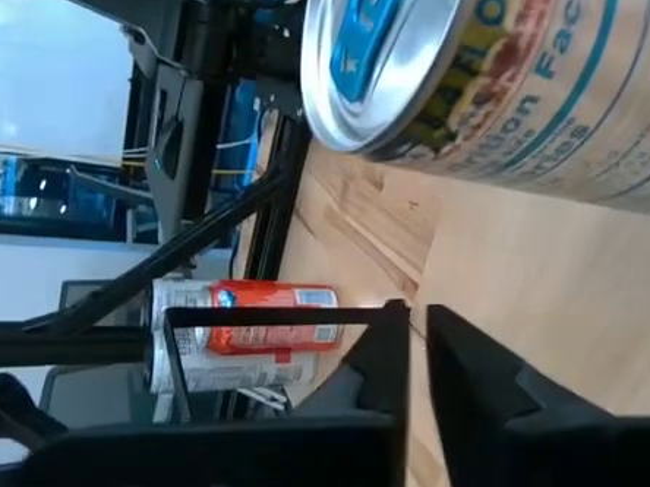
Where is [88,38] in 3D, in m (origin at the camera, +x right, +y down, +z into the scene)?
(-1.268, -1.112, 2.711)

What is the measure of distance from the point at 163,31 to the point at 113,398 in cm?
185.2

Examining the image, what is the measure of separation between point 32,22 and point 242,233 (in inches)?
101.42

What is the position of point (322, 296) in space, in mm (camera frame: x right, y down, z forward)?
(0, 48, 441)

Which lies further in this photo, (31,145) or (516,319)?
(31,145)

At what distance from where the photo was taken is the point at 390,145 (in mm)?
72

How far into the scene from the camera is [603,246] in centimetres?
17.1

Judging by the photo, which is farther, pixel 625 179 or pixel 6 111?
pixel 6 111

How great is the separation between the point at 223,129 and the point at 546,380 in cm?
95.5

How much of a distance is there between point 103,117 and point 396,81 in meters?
3.163

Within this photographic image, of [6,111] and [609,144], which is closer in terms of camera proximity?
[609,144]

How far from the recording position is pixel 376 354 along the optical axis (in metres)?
0.076

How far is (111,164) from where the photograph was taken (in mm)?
2980

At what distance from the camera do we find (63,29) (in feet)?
8.731

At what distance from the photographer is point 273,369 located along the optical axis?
1.526 feet

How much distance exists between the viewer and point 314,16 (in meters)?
0.093

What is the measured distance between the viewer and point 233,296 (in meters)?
0.405
